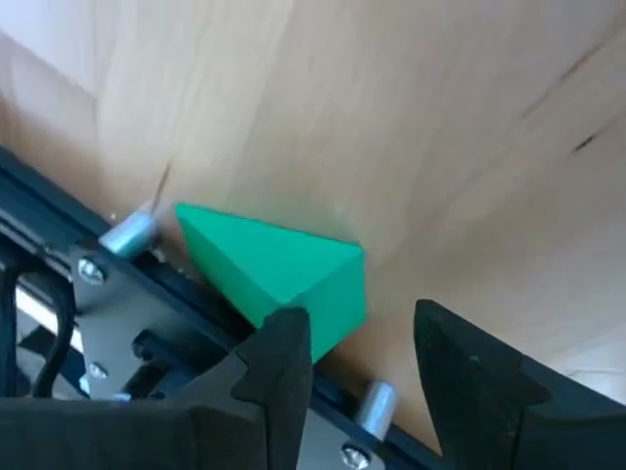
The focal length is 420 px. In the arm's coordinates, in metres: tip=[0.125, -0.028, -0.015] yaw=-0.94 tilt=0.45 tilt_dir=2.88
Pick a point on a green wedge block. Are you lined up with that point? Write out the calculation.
Green wedge block: pixel (279, 273)
Spot straight below the gripper: (368, 292)
Error right in the image ~ -0.021 m
Error up in the image ~ 0.009 m
Image right, in the arm's axes = (cos(yaw), sin(yaw)) = (cos(-0.94), sin(-0.94)) = (0.590, -0.808)
Image up, in the arm's axes = (-sin(yaw), cos(yaw)) = (0.808, 0.590)
Move = error right * image right + error up * image up = -0.021 * (0.590, -0.808) + 0.009 * (0.808, 0.590) = (-0.005, 0.022) m
Goal = tip + move = (0.125, -0.028) + (-0.005, 0.022) = (0.120, -0.006) m
Length of the move = sqrt((-0.005)**2 + 0.022**2) = 0.023 m
Lined up (within 0.02 m)? 0.023 >= 0.02, so no
